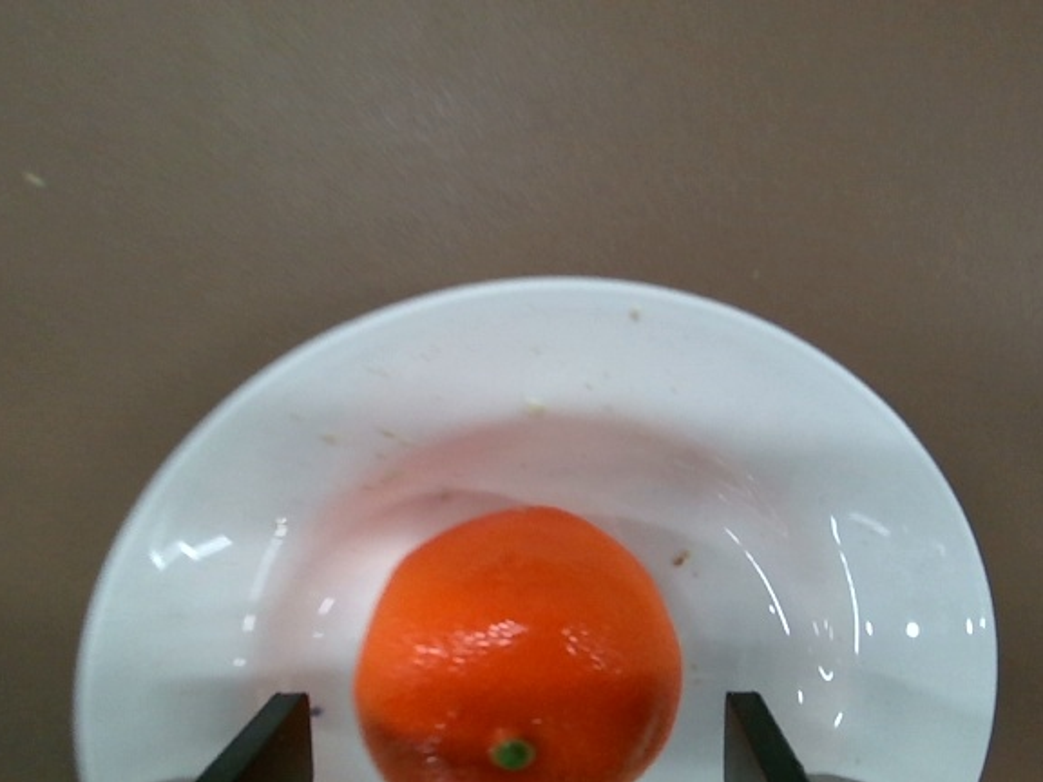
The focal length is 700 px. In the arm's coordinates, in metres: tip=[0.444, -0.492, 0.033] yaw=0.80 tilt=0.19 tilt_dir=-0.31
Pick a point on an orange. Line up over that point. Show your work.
Orange: at (520, 674)
Spot straight below the gripper: (519, 707)
Offset right in the picture ≈ 0.000 m
Offset up in the picture ≈ 0.021 m
Picture right, in the arm's axes = (cos(yaw), sin(yaw)) = (cos(0.80), sin(0.80)) = (0.697, 0.717)
Picture up, in the arm's axes = (-sin(yaw), cos(yaw)) = (-0.717, 0.697)
Move = offset right * picture right + offset up * picture up = 0.000 * (0.697, 0.717) + 0.021 * (-0.717, 0.697) = (-0.015, 0.015) m
Target = tip + move = (0.444, -0.492) + (-0.015, 0.015) = (0.429, -0.477) m
Length of the move = sqrt((-0.015)^2 + 0.015^2) = 0.021 m
Lined up before the move (within 0.02 m)? 0.021 >= 0.02, so no
